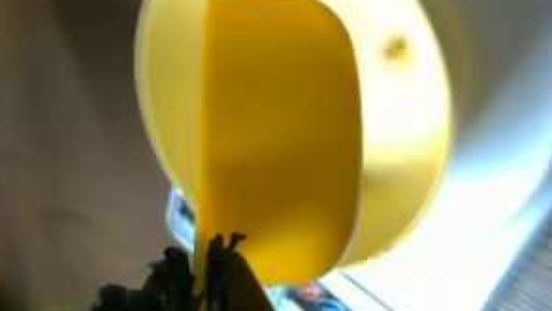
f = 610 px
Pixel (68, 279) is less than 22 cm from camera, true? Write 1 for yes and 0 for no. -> 0
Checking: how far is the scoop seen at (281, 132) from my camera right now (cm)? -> 11 cm from the camera.
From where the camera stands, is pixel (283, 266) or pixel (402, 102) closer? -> pixel (283, 266)
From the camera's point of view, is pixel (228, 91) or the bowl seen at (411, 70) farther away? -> The bowl seen at (411, 70) is the more distant one.
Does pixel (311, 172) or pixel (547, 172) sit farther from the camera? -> It's pixel (547, 172).
